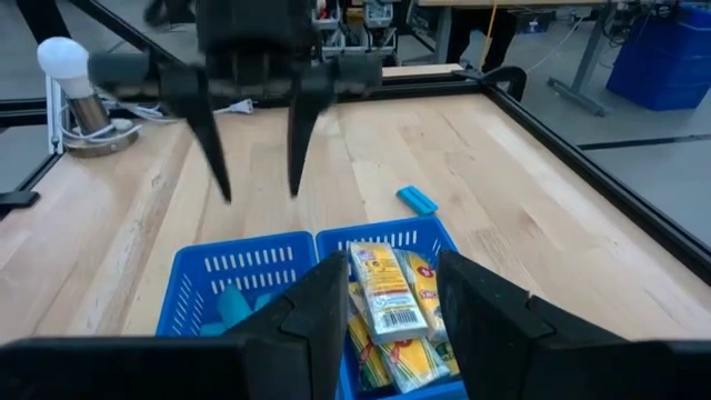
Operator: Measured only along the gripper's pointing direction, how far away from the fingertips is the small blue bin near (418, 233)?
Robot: 206 millimetres more.
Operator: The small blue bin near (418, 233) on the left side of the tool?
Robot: No
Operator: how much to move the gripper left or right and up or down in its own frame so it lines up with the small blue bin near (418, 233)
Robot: It's 46 millimetres right and 89 millimetres down.
